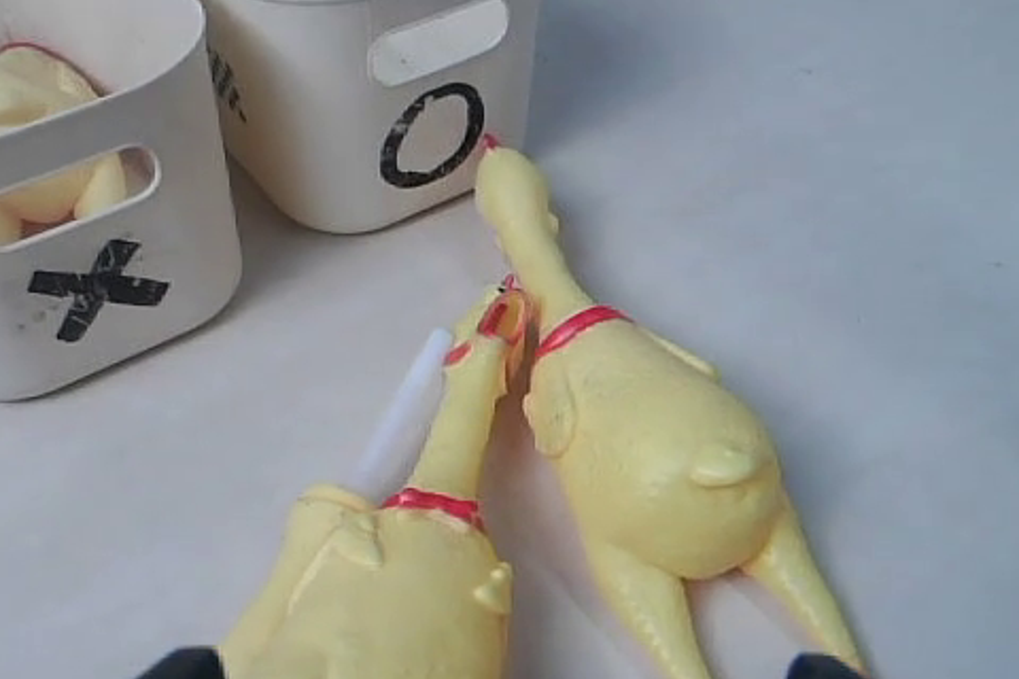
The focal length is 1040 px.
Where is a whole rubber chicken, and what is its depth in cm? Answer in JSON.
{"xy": [667, 465], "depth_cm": 39.3}
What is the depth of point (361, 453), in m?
0.48
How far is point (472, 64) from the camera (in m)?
0.54
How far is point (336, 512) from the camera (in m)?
0.42
